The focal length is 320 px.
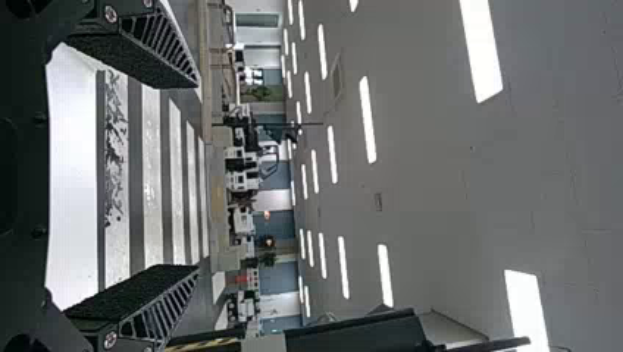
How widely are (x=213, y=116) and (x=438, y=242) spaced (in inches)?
221.40

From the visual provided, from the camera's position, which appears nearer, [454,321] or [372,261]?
[454,321]

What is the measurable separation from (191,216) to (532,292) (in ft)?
14.458

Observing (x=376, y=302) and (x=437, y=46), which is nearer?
(x=437, y=46)

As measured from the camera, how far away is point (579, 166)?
5.175ft

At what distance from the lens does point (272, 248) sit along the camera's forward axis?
11776 mm

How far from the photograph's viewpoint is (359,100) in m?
5.099

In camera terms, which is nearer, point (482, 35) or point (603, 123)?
point (603, 123)

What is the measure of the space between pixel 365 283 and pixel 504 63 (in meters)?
4.213

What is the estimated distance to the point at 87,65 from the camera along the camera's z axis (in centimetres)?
69.0

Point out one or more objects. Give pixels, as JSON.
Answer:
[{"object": "black plate", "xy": [27, 176]}]

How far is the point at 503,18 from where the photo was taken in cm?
201.3

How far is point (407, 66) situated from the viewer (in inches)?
133.67

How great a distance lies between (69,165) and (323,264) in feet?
27.765

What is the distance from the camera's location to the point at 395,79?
12.115 feet

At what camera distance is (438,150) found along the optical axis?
9.503ft

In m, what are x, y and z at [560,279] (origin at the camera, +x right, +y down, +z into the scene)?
(1.330, 0.573, 1.724)

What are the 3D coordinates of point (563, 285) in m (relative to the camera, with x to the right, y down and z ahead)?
(1.337, 0.601, 1.712)
